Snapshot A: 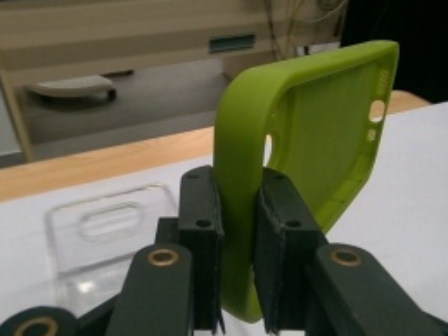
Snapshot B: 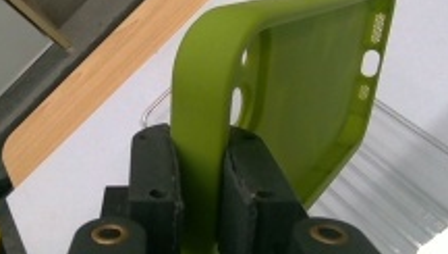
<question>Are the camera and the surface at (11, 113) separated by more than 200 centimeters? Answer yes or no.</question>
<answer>no</answer>
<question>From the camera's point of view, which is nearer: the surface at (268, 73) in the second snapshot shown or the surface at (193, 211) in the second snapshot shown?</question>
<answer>the surface at (193, 211) in the second snapshot shown</answer>
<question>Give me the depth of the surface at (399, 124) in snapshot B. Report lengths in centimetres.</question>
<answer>~30.3 centimeters</answer>
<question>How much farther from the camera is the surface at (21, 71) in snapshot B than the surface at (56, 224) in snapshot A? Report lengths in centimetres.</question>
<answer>113.7 centimeters</answer>
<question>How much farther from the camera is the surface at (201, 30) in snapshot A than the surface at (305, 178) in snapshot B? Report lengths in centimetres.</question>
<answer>126.6 centimeters</answer>
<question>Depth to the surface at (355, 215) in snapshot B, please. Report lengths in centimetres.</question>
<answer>~28.3 centimeters</answer>
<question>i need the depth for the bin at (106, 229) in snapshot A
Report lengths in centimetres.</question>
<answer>~33.5 centimeters</answer>
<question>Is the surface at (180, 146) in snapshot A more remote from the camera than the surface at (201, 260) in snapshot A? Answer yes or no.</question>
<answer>yes</answer>
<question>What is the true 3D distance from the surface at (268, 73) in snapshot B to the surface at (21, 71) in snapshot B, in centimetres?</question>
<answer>~146.5 centimeters</answer>
